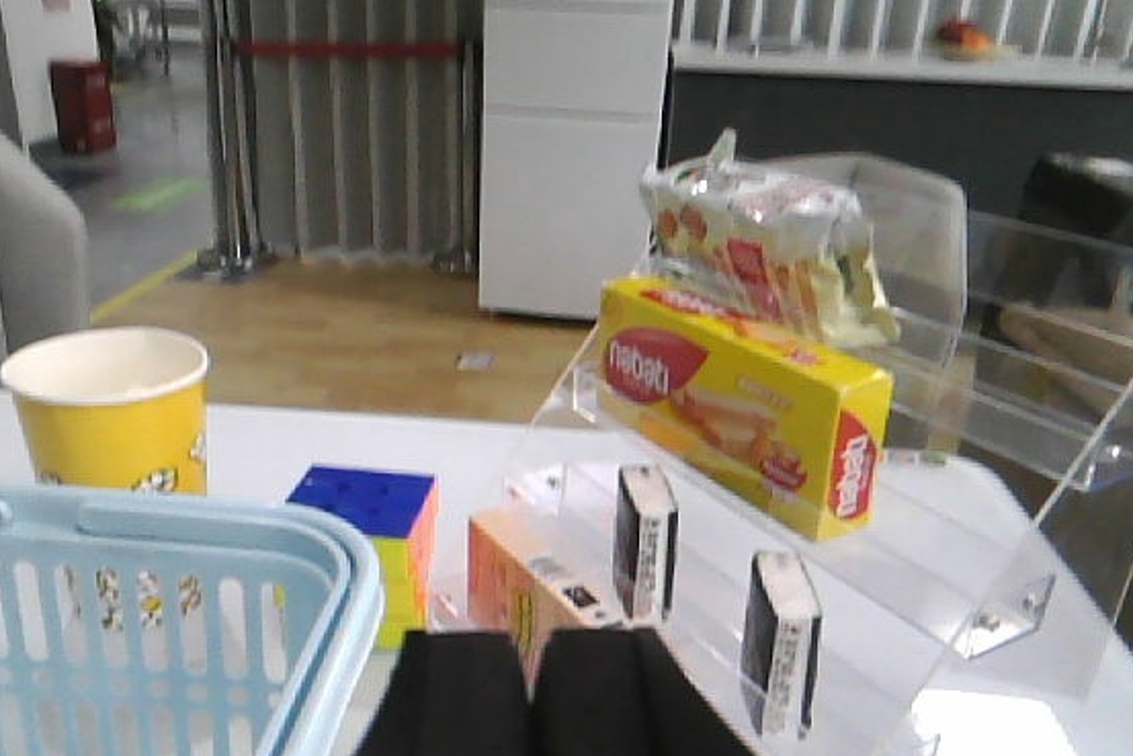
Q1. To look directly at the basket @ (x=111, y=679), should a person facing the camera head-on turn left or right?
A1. Right

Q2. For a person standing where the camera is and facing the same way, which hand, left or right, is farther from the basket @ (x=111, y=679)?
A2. Right

